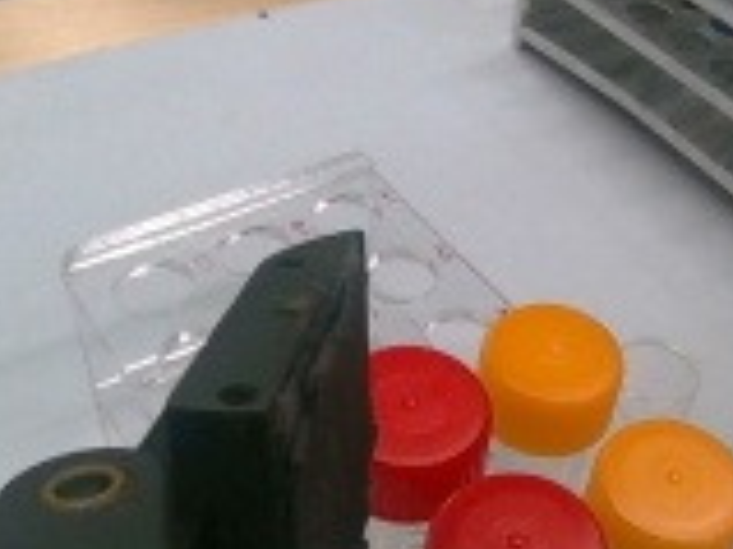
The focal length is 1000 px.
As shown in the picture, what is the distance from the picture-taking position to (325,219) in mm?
240

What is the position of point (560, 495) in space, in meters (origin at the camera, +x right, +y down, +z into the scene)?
(0.023, 0.026, 0.114)

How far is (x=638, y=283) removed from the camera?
32.7cm

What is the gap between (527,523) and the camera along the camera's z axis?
0.112 m

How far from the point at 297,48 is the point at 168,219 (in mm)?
216

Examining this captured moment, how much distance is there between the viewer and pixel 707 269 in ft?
1.091

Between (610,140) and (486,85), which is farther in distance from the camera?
(486,85)

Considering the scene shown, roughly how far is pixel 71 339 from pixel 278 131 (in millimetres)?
121

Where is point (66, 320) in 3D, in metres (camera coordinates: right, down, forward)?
(-0.089, 0.014, 0.316)

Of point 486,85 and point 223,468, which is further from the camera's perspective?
point 486,85

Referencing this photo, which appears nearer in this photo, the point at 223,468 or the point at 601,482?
the point at 223,468

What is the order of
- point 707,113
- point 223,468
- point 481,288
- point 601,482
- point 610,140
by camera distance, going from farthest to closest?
point 610,140 → point 707,113 → point 481,288 → point 601,482 → point 223,468

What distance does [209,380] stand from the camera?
0.080 m

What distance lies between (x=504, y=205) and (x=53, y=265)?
15.2cm

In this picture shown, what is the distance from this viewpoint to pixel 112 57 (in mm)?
427

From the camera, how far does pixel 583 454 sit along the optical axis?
13.9 cm

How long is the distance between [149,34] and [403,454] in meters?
0.398

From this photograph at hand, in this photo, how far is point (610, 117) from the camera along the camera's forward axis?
0.400 metres

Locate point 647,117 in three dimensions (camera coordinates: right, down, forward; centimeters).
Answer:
(10.8, -6.0, 37.6)

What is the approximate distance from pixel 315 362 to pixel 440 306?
136mm

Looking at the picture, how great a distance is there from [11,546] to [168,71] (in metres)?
0.370

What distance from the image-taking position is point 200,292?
22.3cm

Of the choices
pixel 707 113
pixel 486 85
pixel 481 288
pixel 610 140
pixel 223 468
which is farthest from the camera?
pixel 486 85
